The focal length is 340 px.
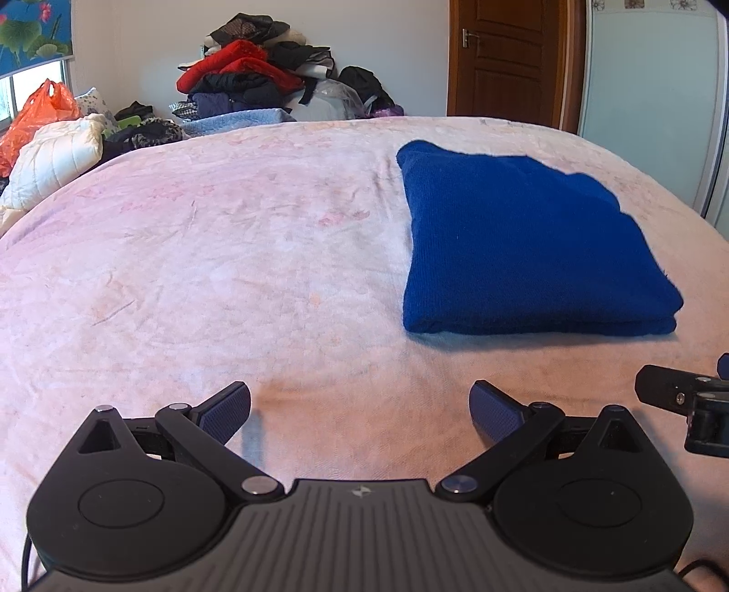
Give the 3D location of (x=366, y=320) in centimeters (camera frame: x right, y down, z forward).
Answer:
(0.3, 1.0, 19.7)

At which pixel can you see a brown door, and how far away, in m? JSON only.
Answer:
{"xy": [506, 59], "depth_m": 1.755}

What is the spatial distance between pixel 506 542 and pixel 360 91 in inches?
87.30

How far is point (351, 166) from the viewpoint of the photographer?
0.406 m

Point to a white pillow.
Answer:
[55, 160]

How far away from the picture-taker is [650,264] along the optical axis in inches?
6.83

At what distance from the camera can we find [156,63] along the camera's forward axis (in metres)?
1.797

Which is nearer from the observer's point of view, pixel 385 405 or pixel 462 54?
pixel 385 405

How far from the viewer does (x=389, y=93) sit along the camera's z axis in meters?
2.038

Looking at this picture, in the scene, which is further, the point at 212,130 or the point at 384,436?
the point at 212,130

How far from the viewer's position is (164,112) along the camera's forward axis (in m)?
2.074

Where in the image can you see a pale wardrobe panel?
[647, 91]

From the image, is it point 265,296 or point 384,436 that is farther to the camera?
point 265,296

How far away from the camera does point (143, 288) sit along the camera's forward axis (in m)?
0.228

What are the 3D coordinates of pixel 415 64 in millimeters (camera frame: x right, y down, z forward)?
(373, -1634, 1896)

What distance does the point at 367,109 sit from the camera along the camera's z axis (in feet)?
6.048

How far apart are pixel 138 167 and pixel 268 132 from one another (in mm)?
272

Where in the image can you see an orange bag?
(37, 119)

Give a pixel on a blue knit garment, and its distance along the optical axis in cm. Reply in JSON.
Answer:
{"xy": [524, 242], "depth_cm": 20.1}

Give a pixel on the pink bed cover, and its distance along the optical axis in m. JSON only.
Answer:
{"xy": [228, 273], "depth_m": 0.238}

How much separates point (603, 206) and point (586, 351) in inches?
4.99

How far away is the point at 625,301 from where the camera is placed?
6.53 inches

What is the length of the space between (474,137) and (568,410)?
0.548 meters
